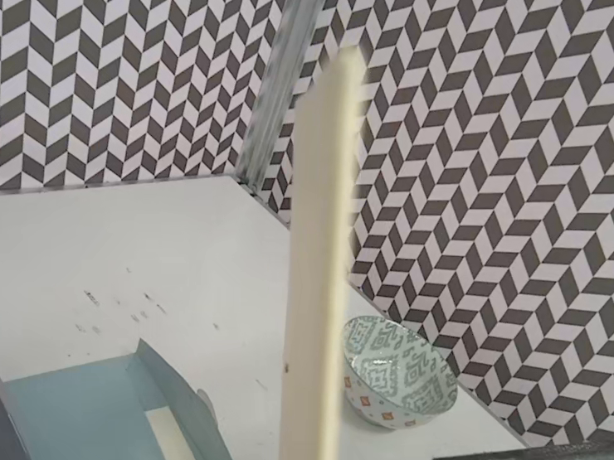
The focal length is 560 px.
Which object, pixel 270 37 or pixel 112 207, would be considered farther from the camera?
pixel 270 37

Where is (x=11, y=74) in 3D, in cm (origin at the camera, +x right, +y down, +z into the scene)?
(-28.6, -13.6, 55.3)

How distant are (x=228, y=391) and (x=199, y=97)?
0.401 metres

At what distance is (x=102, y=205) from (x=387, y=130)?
35.2 cm

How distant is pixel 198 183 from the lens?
75.2cm

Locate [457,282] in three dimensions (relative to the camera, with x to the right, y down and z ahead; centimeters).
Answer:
(17.8, 6.4, 67.9)

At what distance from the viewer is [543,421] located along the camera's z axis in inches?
24.53

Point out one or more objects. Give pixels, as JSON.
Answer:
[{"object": "cream envelope", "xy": [311, 369]}]

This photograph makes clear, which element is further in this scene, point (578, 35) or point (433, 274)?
point (433, 274)

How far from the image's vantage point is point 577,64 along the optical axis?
592mm

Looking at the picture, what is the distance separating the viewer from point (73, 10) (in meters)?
0.574

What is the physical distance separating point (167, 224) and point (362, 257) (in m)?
0.266

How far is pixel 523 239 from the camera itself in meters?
0.631

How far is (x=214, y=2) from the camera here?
27.24 inches

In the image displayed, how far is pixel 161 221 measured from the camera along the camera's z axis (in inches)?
25.35

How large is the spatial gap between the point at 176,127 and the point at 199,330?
0.996 ft

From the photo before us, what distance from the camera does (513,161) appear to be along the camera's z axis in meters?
0.634

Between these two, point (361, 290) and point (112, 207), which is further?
point (361, 290)
